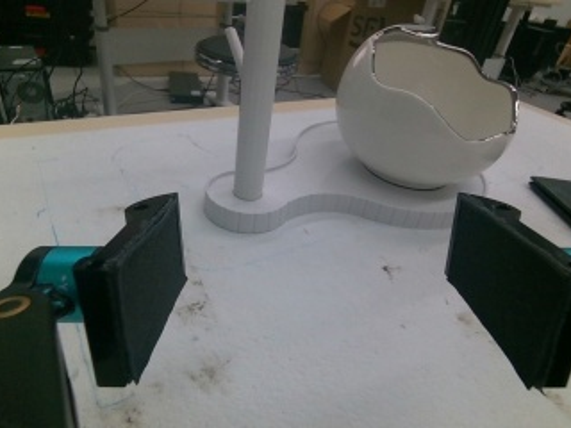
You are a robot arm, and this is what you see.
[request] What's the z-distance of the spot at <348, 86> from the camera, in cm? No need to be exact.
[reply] 28 centimetres
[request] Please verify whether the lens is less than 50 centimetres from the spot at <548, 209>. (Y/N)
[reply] Y
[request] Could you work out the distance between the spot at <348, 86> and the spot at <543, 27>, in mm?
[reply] 4509 millimetres
